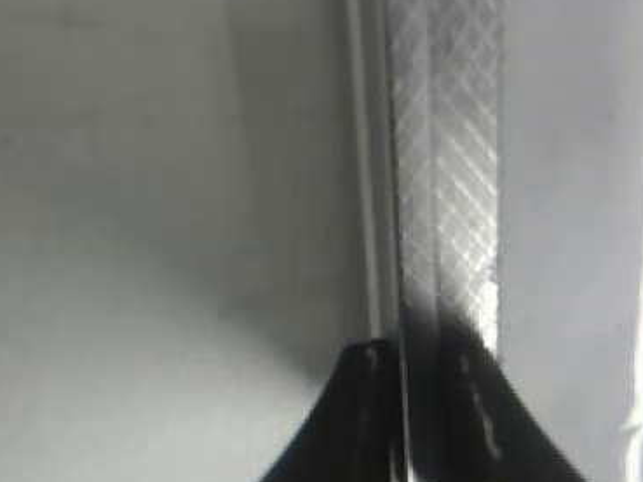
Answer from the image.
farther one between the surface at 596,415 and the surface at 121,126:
The surface at 596,415.
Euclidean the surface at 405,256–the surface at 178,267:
0.029 m.
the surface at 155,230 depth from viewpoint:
0.108 m.
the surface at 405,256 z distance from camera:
0.114 m.
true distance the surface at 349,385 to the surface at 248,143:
0.033 m.
